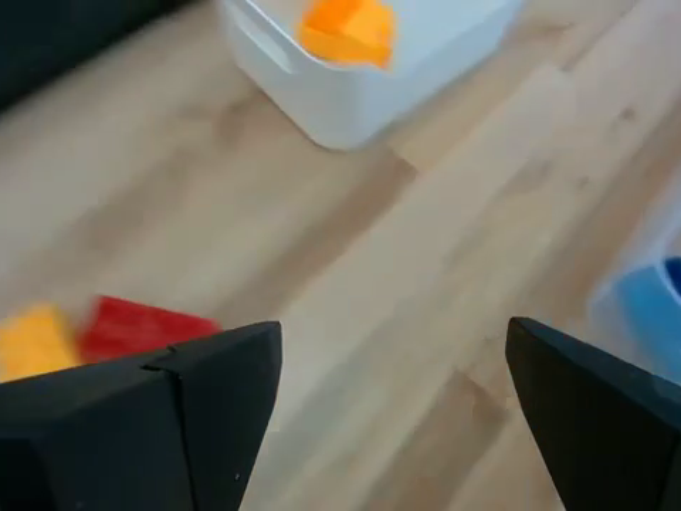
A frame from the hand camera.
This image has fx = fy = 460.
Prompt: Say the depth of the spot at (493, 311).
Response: Approx. 0.270 m.

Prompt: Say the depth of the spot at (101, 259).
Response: Approx. 0.271 m.

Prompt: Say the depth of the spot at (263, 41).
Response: Approx. 0.264 m.

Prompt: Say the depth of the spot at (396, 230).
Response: Approx. 0.288 m.

